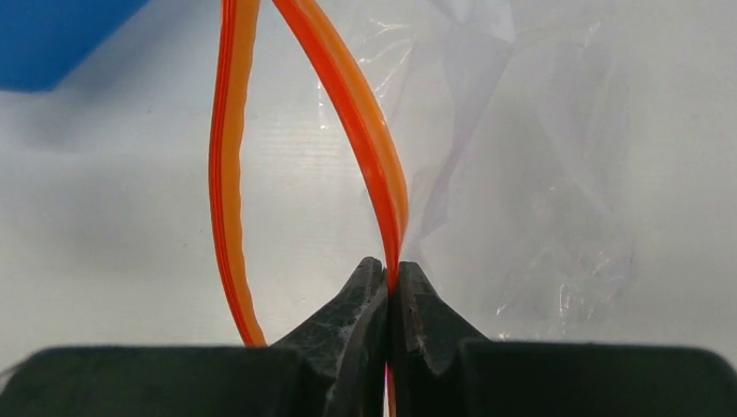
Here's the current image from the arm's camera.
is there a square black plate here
no
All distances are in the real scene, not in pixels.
Find the distance between pixel (469, 10) and pixel (540, 19). Tell me briefly.
Just about 2.1 inches.
How far away does pixel (14, 250) sit from the point where this was shot? Tell me briefly.
16.3 inches.
What is the Euclidean distance between the bag at pixel (526, 170) and pixel (523, 7)? Tell me briefly. Answer "can't see it" if you can't see it.
4.7 inches or so.
